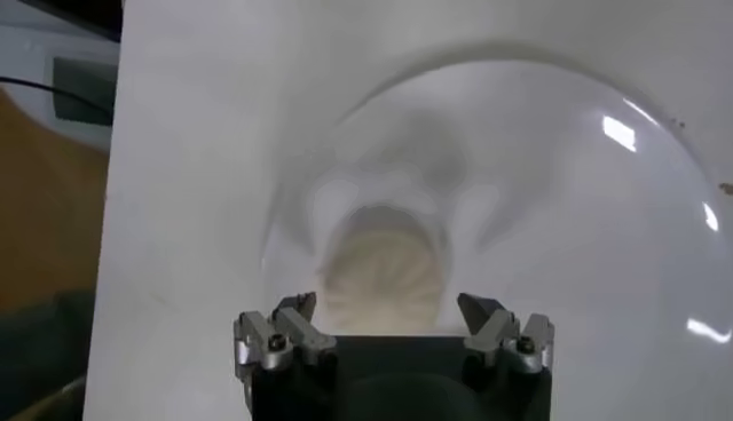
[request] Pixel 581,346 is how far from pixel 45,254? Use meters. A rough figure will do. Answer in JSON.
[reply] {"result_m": 1.26}
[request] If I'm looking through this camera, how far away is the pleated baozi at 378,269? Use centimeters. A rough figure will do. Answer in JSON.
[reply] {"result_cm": 26}
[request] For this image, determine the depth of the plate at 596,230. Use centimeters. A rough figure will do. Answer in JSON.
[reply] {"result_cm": 27}
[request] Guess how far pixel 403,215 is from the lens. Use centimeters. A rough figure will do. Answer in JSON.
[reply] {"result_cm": 26}
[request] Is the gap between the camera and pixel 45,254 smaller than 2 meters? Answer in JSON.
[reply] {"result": true}
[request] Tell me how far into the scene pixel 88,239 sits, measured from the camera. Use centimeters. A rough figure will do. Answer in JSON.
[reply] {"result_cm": 100}
